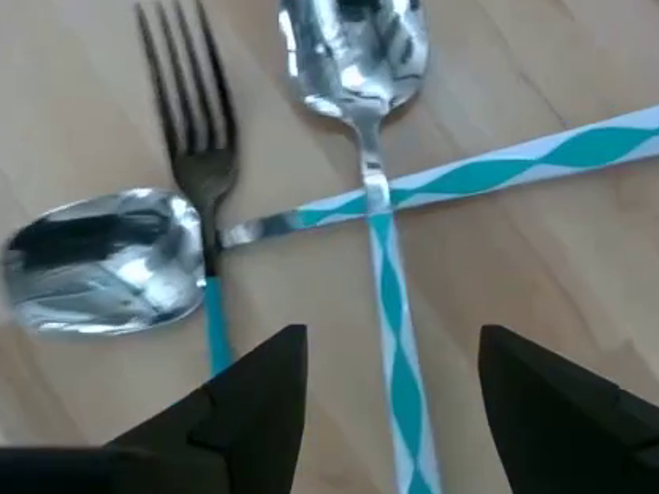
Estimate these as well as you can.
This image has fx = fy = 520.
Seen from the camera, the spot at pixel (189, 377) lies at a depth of 154mm.
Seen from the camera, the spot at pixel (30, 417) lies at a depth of 157mm.
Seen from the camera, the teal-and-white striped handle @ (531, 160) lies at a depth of 138mm.
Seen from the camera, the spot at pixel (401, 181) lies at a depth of 144mm.
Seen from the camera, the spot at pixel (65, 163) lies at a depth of 161mm.
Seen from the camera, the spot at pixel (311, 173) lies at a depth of 155mm.
